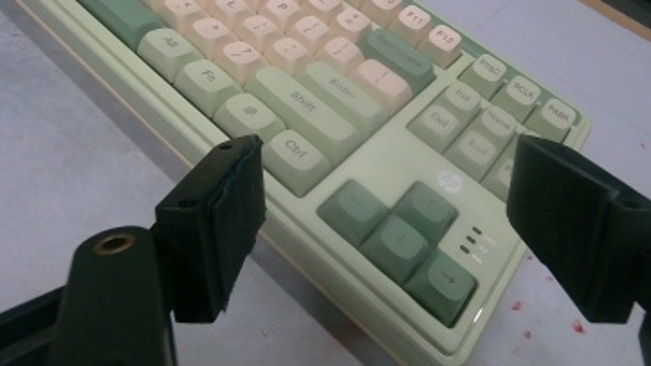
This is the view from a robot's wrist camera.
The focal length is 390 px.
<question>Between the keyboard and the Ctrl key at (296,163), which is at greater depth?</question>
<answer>The keyboard.</answer>
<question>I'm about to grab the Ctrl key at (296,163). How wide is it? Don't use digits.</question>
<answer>Two centimetres.</answer>
